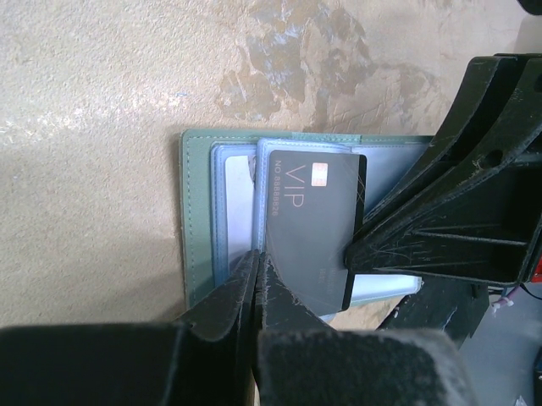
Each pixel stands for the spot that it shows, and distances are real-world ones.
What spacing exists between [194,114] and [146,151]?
0.087 ft

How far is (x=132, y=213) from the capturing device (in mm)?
124

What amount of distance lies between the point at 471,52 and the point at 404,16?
5.44 inches

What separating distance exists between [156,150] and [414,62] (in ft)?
0.729

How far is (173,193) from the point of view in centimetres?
13.4

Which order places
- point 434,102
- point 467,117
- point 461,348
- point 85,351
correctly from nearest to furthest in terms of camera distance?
point 85,351 < point 467,117 < point 434,102 < point 461,348

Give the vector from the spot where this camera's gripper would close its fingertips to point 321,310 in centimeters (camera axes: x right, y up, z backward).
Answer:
(3.2, -3.0, -2.4)

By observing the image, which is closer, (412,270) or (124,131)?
(124,131)

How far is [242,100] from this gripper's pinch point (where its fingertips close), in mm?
74

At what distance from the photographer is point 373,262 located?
0.534ft

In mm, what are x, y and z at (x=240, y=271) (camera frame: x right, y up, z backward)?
(-13, -23, -116)

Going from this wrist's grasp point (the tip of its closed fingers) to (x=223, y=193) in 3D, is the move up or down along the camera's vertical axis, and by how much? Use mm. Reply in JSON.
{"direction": "up", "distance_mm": 30}

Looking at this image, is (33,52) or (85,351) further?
(33,52)

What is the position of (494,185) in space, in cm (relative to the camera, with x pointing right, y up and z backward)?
(9.8, 0.9, -14.7)

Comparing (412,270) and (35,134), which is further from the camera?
(412,270)

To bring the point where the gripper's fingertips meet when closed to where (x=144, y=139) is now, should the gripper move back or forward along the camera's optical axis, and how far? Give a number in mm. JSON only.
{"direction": "back", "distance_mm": 23}

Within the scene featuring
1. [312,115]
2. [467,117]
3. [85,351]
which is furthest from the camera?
[312,115]

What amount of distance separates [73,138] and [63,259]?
41 millimetres

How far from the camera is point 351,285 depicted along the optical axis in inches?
7.02

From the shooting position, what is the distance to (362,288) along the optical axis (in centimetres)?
19.1

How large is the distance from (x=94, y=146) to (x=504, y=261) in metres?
0.184

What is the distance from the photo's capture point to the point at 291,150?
0.482 feet

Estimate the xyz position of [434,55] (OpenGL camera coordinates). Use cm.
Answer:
(13.6, 12.9, -28.1)

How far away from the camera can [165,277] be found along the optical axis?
0.134 m

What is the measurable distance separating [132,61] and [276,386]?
0.414 ft

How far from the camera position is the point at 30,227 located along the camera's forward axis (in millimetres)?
103

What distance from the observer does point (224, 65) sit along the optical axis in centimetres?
14.6
